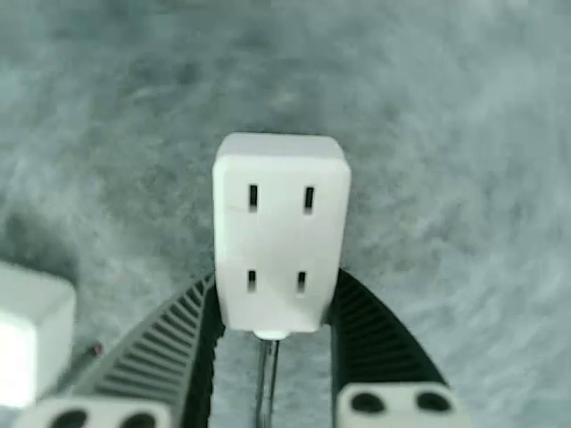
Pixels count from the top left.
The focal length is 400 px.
the surface at [53, 156] distance from viewpoint	10 centimeters
farther of the surface at [390, 413] and the surface at [549, 174]	the surface at [549, 174]
camera depth of the surface at [348, 24]	8 centimeters
straight-line distance the surface at [417, 394] to the surface at [549, 174]	7 centimeters
